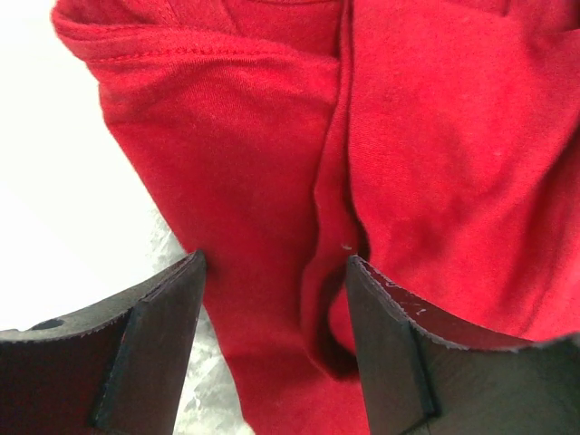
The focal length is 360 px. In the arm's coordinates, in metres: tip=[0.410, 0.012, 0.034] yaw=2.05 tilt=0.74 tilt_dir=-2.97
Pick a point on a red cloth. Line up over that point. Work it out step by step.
Red cloth: at (276, 124)
Where the gripper would land: (268, 253)
Offset right in the image ≈ 0.002 m
Offset up in the image ≈ 0.056 m
Image right, in the arm's axes = (cos(yaw), sin(yaw)) = (cos(2.05), sin(2.05)) = (-0.461, 0.887)
Image up, in the arm's axes = (-sin(yaw), cos(yaw)) = (-0.887, -0.461)
Move = offset right × image right + offset up × image up = 0.002 × (-0.461, 0.887) + 0.056 × (-0.887, -0.461) = (-0.051, -0.024) m
Goal = tip + move = (0.410, 0.012) + (-0.051, -0.024) = (0.359, -0.012) m
Length of the move = √((-0.051)² + (-0.024)²) = 0.056 m
Lined up before moving (within 0.02 m)? 0.056 ≥ 0.02, so no
